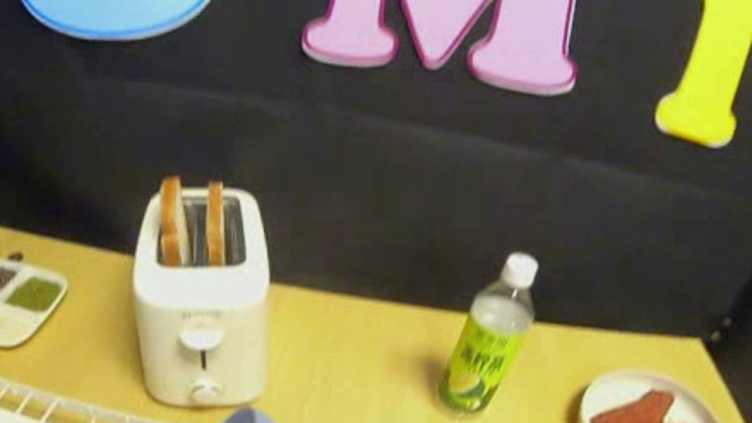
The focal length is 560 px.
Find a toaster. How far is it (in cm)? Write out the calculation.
Position in the image: (201, 297)
Edges: (134, 293), (268, 293)
Span in the image = 268 - 134 = 134 px
Physical span ≈ 11.2 cm
Depth = focal length * physical span / span in the image = 560 * 11.2 / 134 = 46.8 cm
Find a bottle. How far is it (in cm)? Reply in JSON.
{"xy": [499, 319], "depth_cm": 47.9}
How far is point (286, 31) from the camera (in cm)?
63.1
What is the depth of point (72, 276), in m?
0.681
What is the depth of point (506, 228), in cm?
75.3
